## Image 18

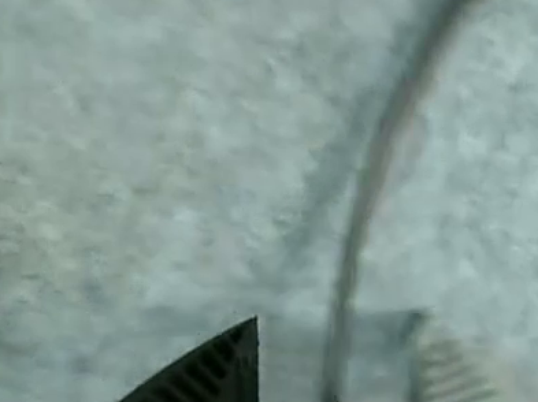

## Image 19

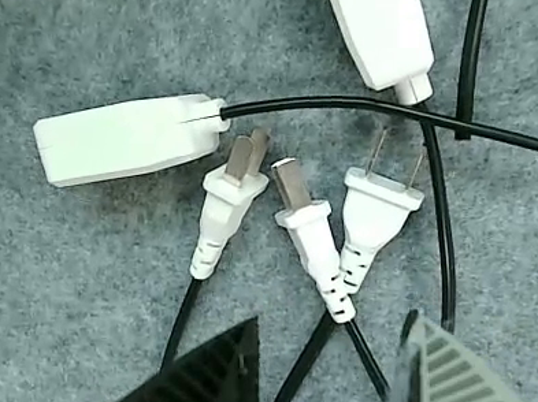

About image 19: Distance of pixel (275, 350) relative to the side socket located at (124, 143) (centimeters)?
Somewhere around 8.8 centimetres.
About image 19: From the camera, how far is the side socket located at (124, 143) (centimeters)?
Close to 17.7 centimetres.
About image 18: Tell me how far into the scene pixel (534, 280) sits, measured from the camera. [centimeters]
It's 10.6 centimetres away.
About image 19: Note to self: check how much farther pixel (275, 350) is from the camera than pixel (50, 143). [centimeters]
My estimate is 2.9 centimetres.
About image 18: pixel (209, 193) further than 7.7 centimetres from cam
Yes.
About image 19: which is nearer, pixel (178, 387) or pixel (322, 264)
Pixel (178, 387), by the look of it.
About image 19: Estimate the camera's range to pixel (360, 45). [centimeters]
I'd estimate 15.8 centimetres.
